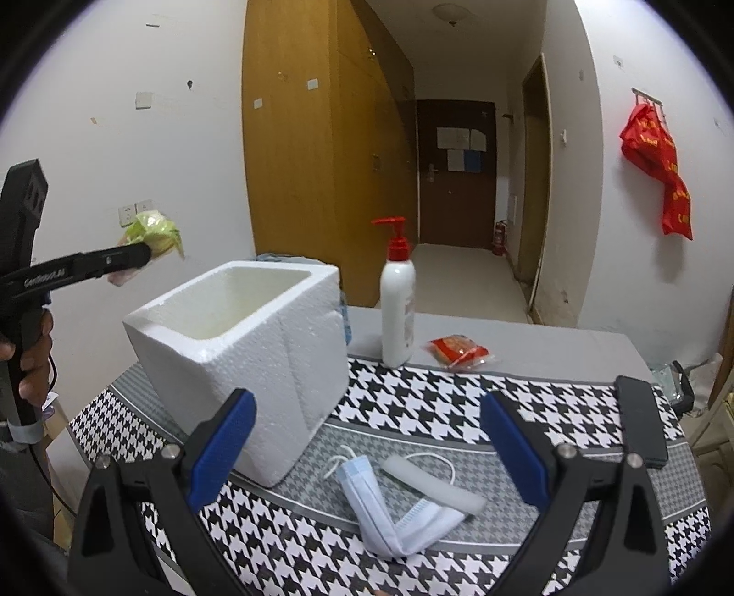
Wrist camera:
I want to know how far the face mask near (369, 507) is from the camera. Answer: Maybe 16.8cm.
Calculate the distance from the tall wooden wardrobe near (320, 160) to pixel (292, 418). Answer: Close to 135.6cm.
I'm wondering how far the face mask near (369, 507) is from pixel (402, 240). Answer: Somewhere around 28.4cm.
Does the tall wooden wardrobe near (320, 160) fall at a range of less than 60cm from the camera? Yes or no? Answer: No.
